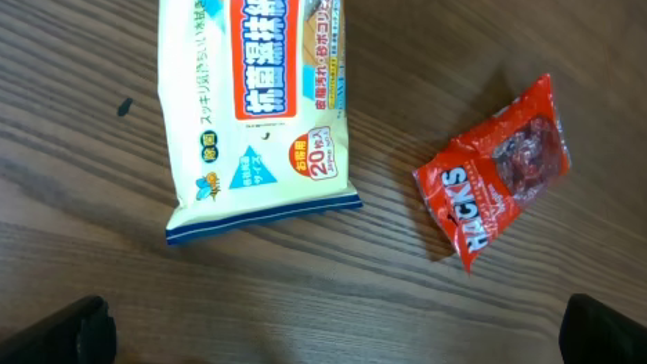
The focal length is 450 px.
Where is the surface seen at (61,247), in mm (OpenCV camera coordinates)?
(-159, 39, 279)

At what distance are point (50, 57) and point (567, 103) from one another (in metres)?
0.446

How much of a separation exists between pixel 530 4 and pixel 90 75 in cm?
37.3

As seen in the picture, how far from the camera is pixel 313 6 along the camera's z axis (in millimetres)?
279

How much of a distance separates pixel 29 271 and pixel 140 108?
117mm

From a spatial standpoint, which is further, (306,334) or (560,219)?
(560,219)

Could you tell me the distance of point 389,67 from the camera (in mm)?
353

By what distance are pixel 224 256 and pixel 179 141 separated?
3.61 inches

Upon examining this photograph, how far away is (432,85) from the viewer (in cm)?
37.2

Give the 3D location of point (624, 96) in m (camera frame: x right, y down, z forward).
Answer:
(0.334, -0.095, 0.479)

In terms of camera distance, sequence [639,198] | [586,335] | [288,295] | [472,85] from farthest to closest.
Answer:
[639,198] > [472,85] > [288,295] > [586,335]

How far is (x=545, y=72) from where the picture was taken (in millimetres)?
425

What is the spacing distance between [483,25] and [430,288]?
0.238 metres

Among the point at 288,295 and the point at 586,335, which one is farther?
the point at 288,295

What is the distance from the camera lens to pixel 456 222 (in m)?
0.379

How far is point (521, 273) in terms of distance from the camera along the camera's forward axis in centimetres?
45.1

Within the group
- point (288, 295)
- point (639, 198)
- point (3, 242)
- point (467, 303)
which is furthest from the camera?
point (639, 198)

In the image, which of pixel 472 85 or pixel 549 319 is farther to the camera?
pixel 549 319

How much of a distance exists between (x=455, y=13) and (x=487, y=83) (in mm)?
70

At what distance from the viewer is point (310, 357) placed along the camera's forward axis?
1.192 feet

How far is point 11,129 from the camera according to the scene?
0.847 feet

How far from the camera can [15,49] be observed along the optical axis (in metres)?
0.253

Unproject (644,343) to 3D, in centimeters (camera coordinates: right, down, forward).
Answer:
(5.1, 2.6, 7.0)
